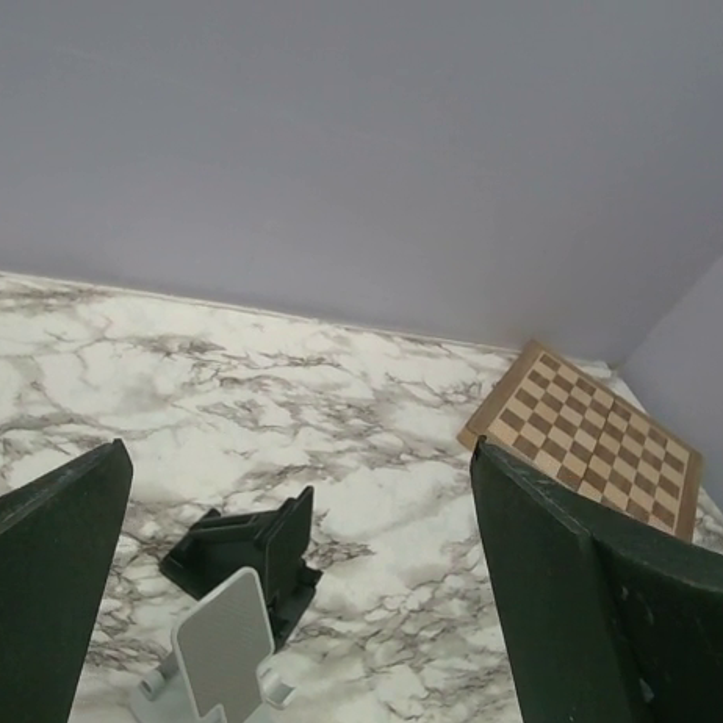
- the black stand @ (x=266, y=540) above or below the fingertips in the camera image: Below
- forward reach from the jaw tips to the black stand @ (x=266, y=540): 10 centimeters
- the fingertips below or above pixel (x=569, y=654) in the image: Above
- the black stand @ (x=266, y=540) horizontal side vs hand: Left
